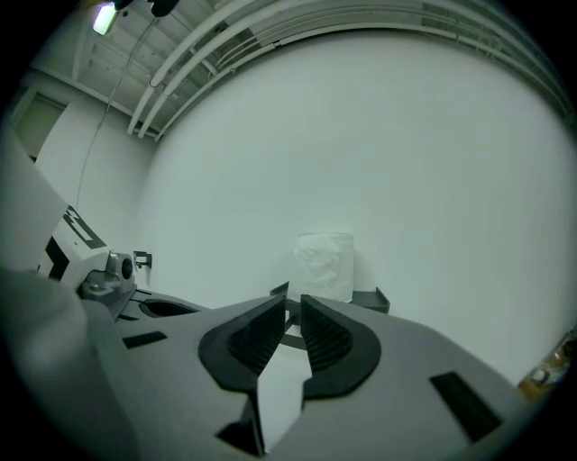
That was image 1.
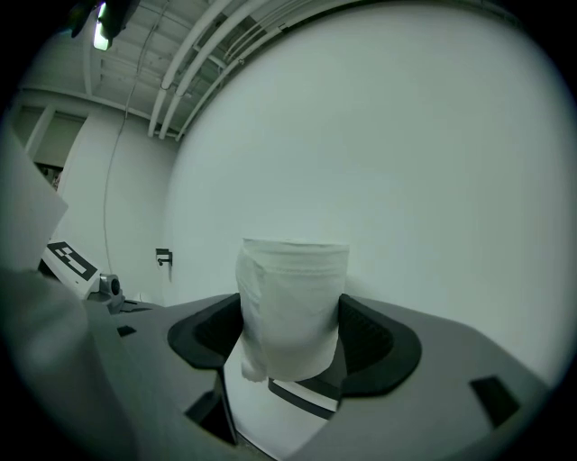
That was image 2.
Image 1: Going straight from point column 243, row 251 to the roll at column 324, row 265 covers 23.8cm.
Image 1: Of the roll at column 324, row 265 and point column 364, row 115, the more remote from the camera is point column 364, row 115.
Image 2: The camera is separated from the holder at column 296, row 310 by 6.8cm.
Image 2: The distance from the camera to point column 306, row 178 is 21.0cm.
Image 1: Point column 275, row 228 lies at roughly 30.6cm from the camera.
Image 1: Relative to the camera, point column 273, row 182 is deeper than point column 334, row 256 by 16.5cm.
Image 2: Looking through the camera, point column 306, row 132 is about 21.9cm away.
